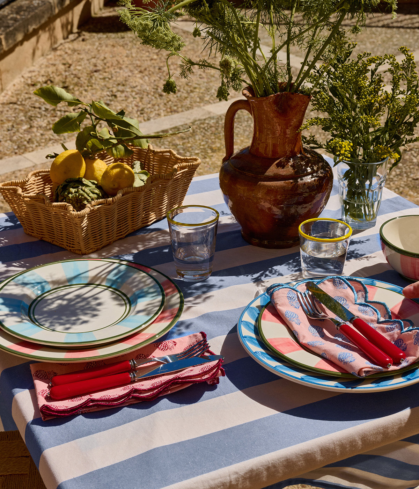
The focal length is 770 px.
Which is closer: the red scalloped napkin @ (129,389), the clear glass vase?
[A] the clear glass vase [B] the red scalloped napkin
[B] the red scalloped napkin
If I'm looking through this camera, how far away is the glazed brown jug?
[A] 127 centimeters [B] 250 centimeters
[A] 127 centimeters
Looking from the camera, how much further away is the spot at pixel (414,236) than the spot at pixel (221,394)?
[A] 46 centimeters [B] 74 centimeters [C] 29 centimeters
[C] 29 centimeters
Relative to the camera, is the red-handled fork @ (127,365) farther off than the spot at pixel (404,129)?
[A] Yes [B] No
[B] No
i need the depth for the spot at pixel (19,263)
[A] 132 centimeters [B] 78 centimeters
[A] 132 centimeters
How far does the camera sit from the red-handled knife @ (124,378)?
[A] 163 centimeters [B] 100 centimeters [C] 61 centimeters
[B] 100 centimeters
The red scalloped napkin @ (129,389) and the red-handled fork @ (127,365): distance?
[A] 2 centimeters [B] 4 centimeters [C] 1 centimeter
[B] 4 centimeters
